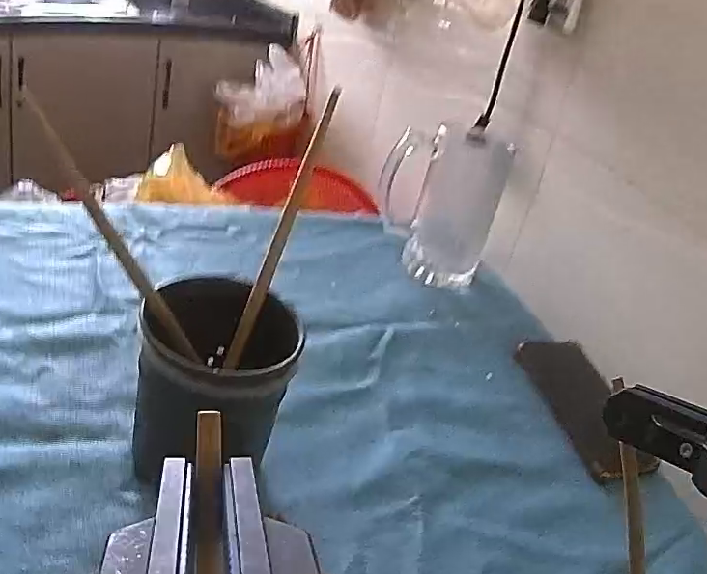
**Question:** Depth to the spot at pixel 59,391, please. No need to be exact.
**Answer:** 337 mm

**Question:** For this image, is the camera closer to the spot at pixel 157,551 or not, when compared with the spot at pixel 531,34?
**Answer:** yes

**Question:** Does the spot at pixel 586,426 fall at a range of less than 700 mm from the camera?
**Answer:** yes

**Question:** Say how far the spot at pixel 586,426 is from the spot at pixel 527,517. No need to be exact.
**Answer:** 124 mm

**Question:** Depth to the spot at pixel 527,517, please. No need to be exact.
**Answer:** 363 mm

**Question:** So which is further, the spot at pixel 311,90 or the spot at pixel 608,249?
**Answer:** the spot at pixel 311,90

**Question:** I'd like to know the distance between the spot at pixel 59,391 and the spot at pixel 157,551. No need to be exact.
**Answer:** 297 mm

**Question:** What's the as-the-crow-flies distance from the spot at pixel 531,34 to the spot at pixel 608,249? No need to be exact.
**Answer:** 303 mm

